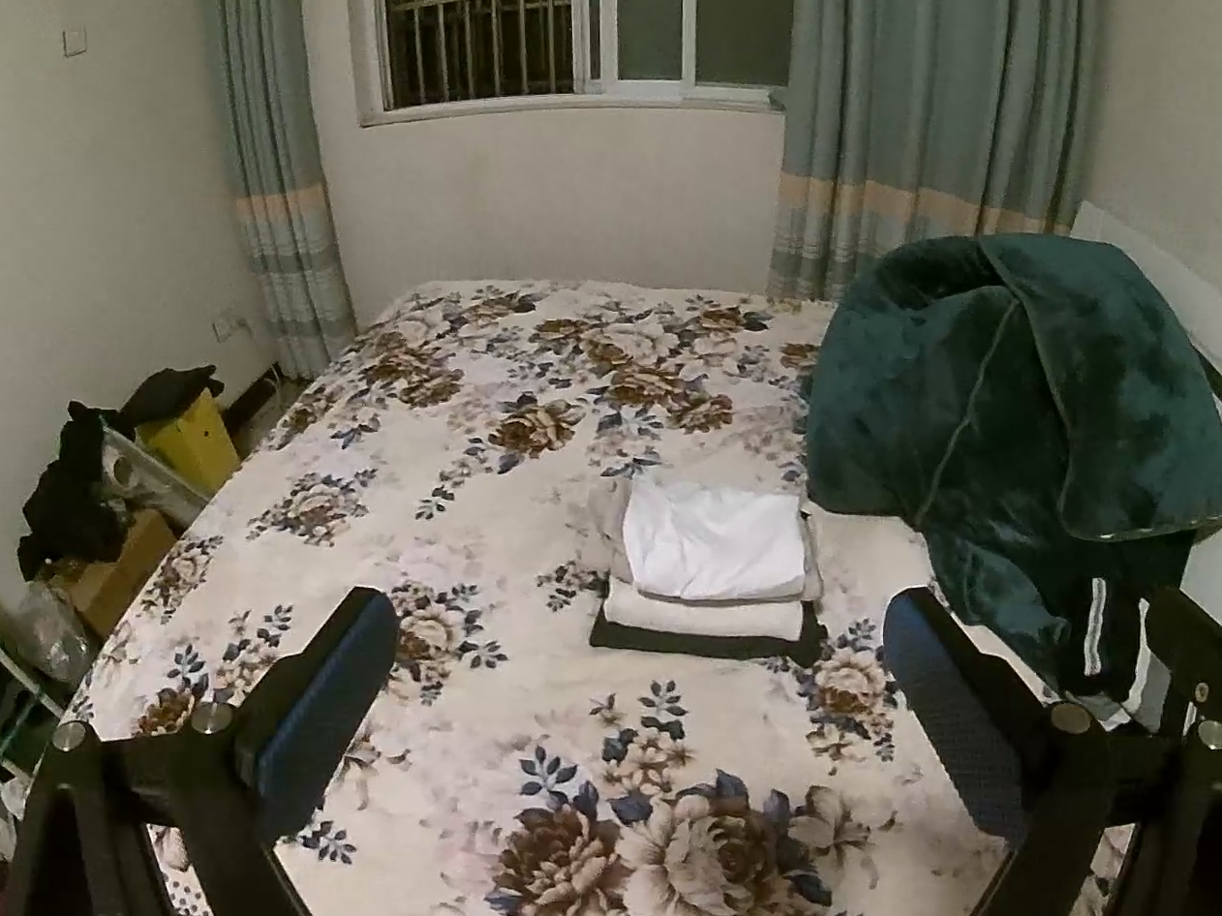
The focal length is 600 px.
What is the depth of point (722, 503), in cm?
76.7
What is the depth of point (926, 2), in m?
1.110
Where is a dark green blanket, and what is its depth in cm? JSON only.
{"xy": [1012, 394], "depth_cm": 84.0}
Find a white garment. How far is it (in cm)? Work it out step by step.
Position in the image: (694, 543)
Opposite edges: (622, 534), (805, 556)
Size in the image = sqrt((805 - 622)**2 + (556 - 534)**2) = 184 px
Actual size ~ 22.2 cm
Distance = focal length * actual size / size in the image = 600 * 22.2 / 184 = 72.4 cm
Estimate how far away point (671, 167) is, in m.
1.576
